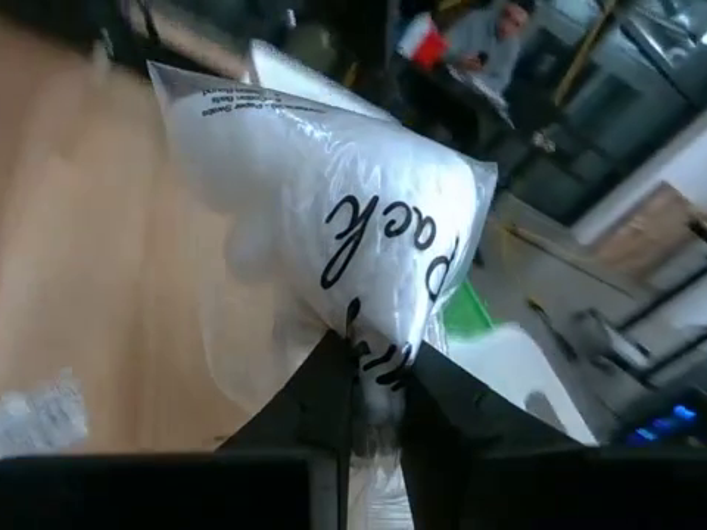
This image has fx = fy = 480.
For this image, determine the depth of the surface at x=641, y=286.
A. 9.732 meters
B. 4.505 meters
B.
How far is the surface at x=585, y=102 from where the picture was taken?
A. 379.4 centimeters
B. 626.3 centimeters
A.
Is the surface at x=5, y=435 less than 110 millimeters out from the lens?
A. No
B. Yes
A.
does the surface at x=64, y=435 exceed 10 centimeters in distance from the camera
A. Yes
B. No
A.
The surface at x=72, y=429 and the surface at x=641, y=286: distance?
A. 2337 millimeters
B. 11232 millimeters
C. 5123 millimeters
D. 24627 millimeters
C.
